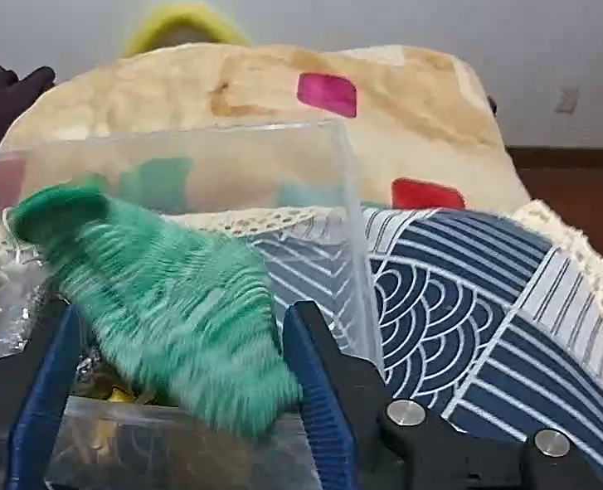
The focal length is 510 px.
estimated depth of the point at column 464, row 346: 0.201 m
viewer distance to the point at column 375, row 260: 0.259 m
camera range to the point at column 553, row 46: 1.439 m
